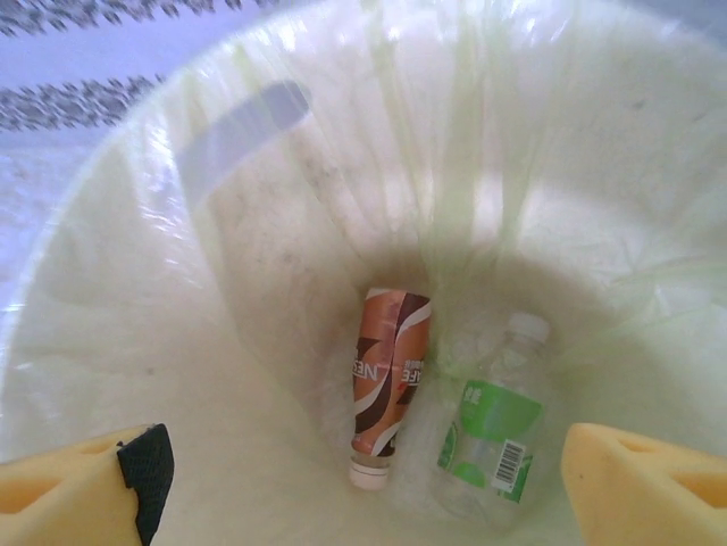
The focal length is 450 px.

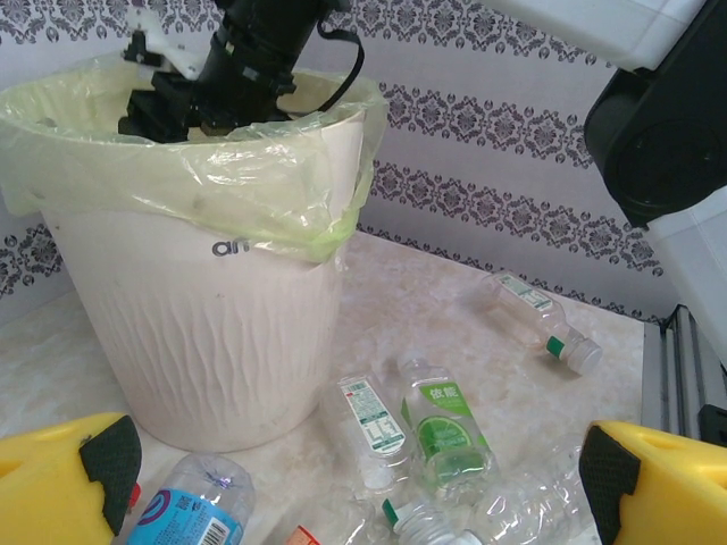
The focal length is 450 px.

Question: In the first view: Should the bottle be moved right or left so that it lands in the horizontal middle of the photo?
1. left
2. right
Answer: 1

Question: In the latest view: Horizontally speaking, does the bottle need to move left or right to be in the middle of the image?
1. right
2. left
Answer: 1

